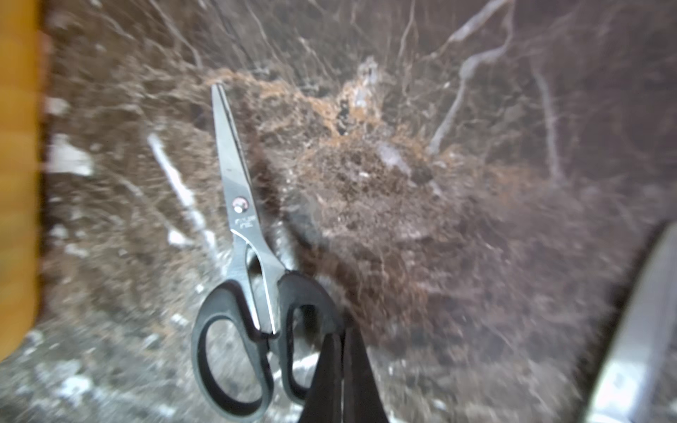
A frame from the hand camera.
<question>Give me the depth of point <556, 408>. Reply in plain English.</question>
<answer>Judging by eye, point <556, 408> is 10.1 cm from the camera.</answer>
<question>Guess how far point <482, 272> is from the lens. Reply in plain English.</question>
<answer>The range from the camera to point <482, 272> is 9.4 cm.</answer>
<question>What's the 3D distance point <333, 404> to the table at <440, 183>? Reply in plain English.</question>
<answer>Taking depth into account, point <333, 404> and the table at <440, 183> are 7.5 cm apart.</answer>
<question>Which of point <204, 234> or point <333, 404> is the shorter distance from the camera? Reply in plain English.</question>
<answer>Of point <204, 234> and point <333, 404>, the one in front from the camera's view is point <333, 404>.</answer>
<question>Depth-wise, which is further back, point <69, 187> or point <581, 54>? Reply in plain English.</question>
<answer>Between point <69, 187> and point <581, 54>, the greater distance from the camera belongs to point <69, 187>.</answer>
